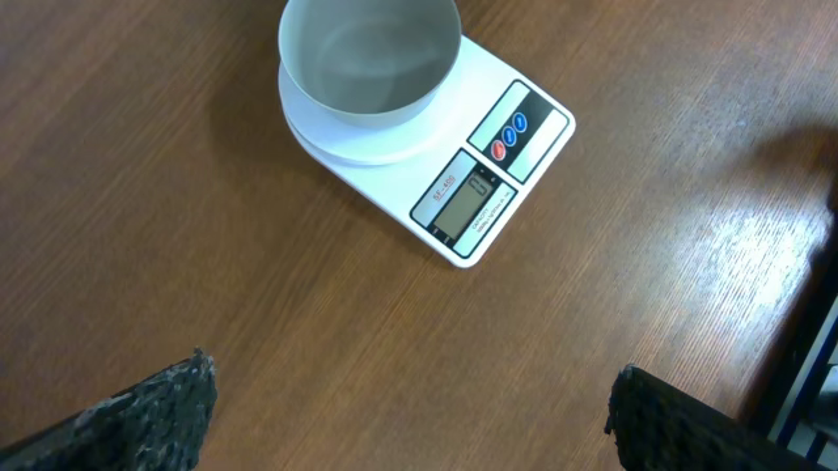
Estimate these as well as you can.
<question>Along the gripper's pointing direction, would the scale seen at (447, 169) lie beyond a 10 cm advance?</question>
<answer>yes</answer>
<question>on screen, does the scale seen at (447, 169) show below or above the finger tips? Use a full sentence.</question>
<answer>In the image, the scale seen at (447, 169) is above the finger tips.</answer>
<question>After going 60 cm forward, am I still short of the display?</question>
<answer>no</answer>
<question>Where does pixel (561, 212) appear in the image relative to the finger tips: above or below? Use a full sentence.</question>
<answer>Pixel (561, 212) appears above the finger tips in the image.</answer>
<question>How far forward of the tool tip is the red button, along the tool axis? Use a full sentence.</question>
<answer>Looking down the gripper's axis, the fingertips are behind the red button by 25 cm.</answer>
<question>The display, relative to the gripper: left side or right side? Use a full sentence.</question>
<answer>Relative to the gripper, the display is on the right.</answer>
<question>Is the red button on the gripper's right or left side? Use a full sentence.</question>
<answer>In the photo, the red button is found to the right of the gripper.</answer>
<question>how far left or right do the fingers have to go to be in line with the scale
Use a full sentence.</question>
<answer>The side offset from the fingertips to the scale works out to 2 cm right.</answer>
